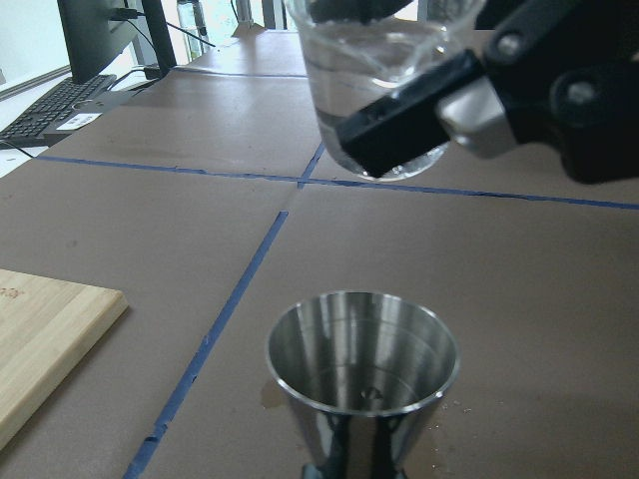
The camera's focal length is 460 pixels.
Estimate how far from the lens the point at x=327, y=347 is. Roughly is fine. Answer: Roughly 20 cm
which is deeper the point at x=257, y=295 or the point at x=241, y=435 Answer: The point at x=257, y=295
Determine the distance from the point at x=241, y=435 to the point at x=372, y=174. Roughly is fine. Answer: Roughly 23 cm
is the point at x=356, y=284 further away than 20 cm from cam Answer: Yes
